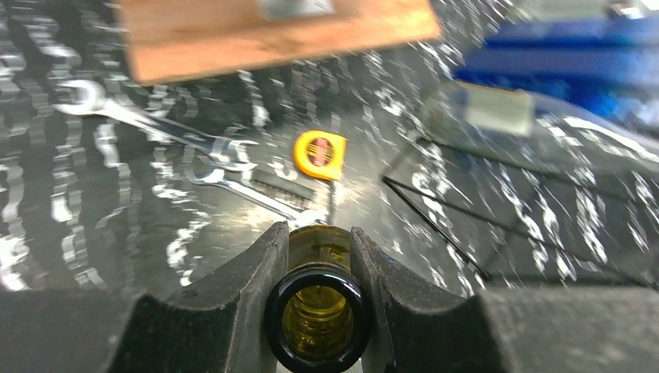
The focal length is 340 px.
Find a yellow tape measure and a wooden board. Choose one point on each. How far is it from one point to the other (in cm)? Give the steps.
Yellow tape measure: pixel (319, 151), depth ≈ 41.8 cm
Wooden board: pixel (195, 39), depth ≈ 41.9 cm
Difference across the image ≈ 21.0 cm
Depth difference = 41.9 − 41.8 = 0.1 cm
Distance = √(difference across the image² + depth difference²) = √(21.0² + 0.1²) = 21.0 cm
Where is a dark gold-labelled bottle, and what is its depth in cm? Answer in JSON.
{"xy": [319, 308], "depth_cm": 11.3}
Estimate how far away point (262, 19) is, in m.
0.45
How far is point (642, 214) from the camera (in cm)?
56.0
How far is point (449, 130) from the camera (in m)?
0.46
